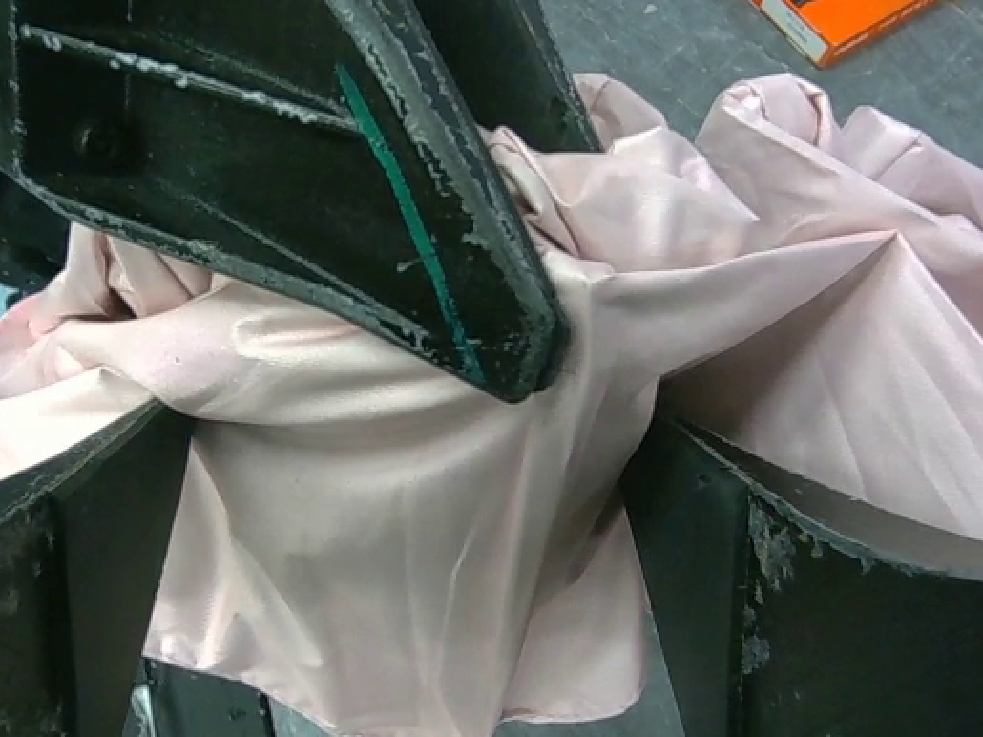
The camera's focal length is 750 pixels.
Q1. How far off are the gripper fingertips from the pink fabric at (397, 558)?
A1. 34mm

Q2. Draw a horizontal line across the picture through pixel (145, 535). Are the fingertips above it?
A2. yes

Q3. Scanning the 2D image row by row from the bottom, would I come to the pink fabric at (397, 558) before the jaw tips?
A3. yes

